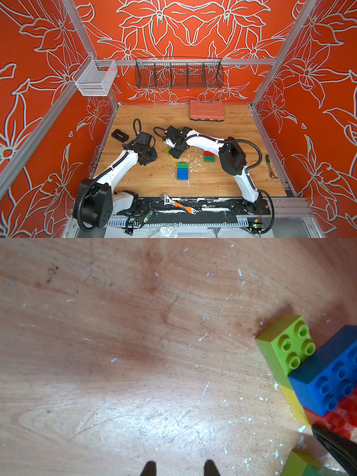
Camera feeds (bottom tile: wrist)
The TCP must translate sideways to align with the yellow brick at x=292, y=401, by 10cm to the right.
The remaining forward travel before the fingers are even with the yellow brick at x=292, y=401 is 8cm.
